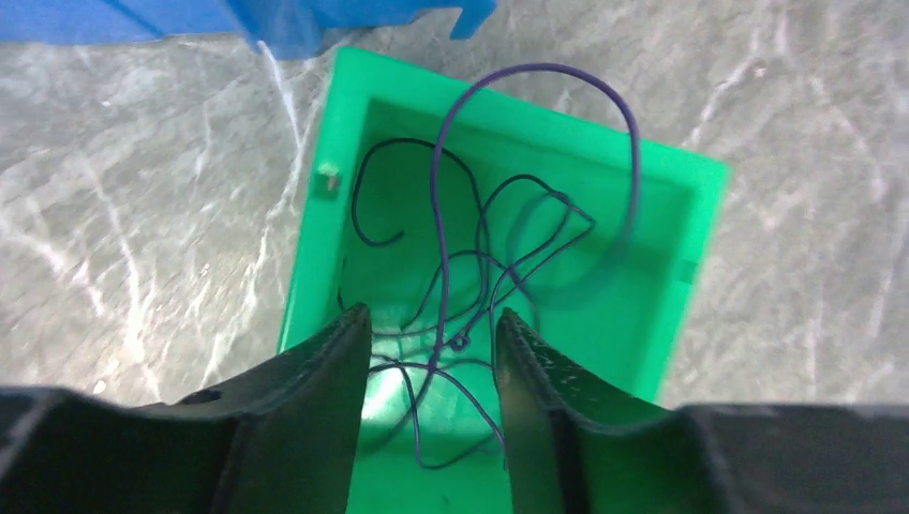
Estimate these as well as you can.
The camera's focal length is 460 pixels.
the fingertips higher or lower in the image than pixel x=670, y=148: lower
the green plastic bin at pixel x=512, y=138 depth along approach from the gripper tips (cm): 2.7
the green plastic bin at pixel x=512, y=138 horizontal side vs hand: right
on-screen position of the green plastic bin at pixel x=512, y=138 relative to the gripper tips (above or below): above
